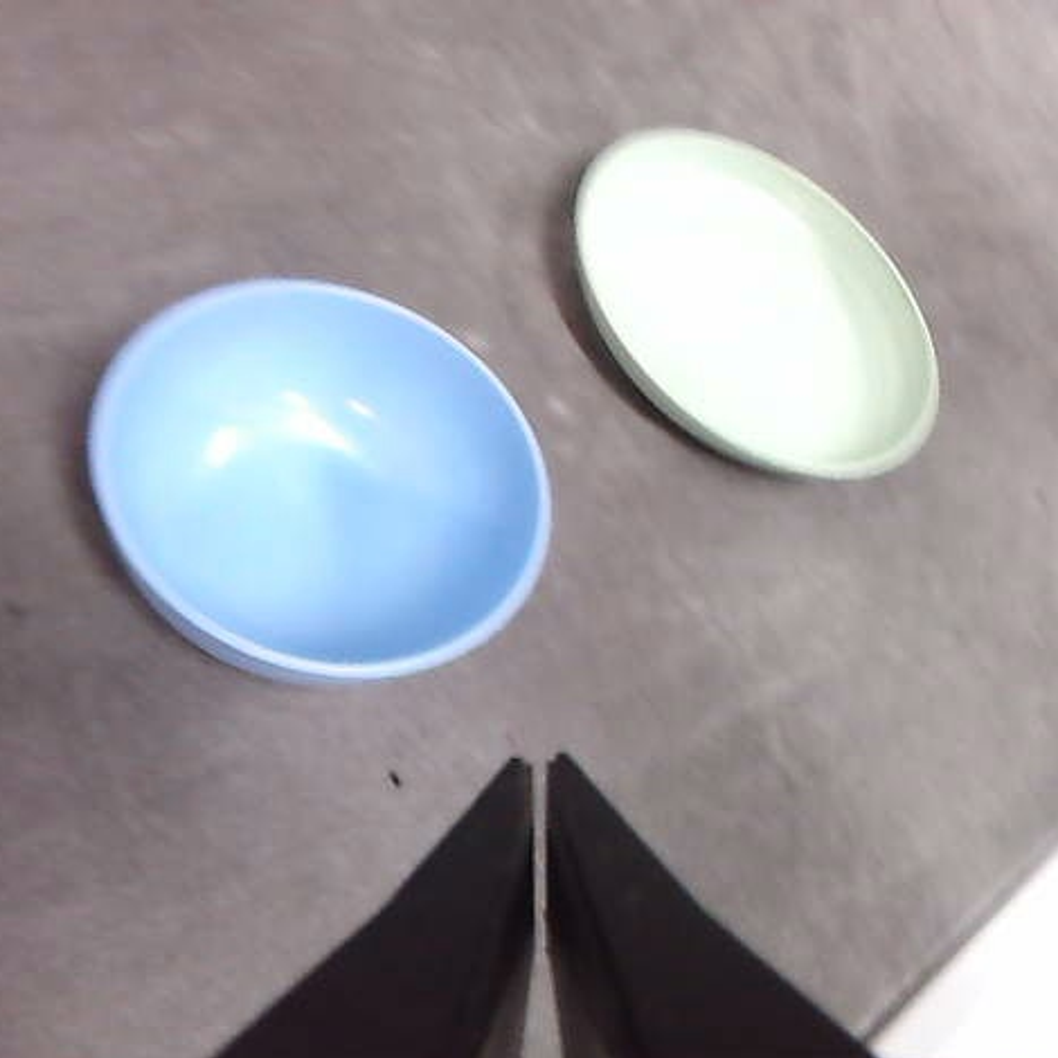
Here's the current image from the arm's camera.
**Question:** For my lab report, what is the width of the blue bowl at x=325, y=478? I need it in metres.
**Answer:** In reality, the blue bowl at x=325, y=478 is 0.139 metres wide.

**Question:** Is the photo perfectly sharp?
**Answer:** No, it's somewhat blurry

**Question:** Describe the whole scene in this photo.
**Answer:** An empty light blue bowl and a shallow pale green dish sit on a plain grey-brown surface. The dark, pointed jaws of a gripper reach in from the bottom edge, and a bright white area shows in the bottom right corner.

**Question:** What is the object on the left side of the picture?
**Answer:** A light blue bowl

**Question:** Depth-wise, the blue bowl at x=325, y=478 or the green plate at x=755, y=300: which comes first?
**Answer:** In this photo, of the blue bowl at x=325, y=478 and the green plate at x=755, y=300, the one closer to the camera is the blue bowl.

